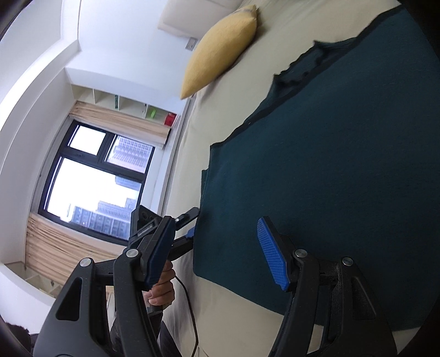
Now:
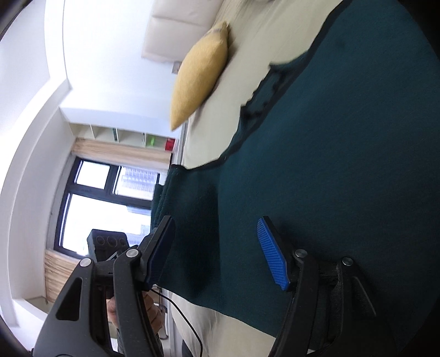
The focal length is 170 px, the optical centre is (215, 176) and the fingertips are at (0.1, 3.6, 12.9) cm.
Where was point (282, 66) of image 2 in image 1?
[327, 44]
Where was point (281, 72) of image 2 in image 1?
[325, 49]
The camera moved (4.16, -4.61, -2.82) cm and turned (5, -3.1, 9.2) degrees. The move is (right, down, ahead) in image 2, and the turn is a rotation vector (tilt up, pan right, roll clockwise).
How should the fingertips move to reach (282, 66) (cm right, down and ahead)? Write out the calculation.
Match in image 1: (327, 44)
Lens distortion: too large to triangulate
Estimated depth ≈ 15.9 cm
Right of the camera ≈ 7.9 cm
Down from the camera ≈ -13.0 cm
Offset = (right, down, depth) - fingertips = (7.9, -13.0, 15.9) - (0.1, 3.6, 12.9) = (7.8, -16.6, 3.0) cm
Would the fingertips close on that exact spot? no
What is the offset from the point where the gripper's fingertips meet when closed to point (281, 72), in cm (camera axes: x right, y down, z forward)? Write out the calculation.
Match in image 1: (325, 49)
Lens distortion: too large to triangulate
Estimated depth ≈ 15.9 cm
Right of the camera ≈ 7.6 cm
Down from the camera ≈ -12.0 cm
Offset = (right, down, depth) - fingertips = (7.6, -12.0, 15.9) - (0.1, 3.6, 12.9) = (7.5, -15.6, 3.0) cm
Would the fingertips close on that exact spot? no
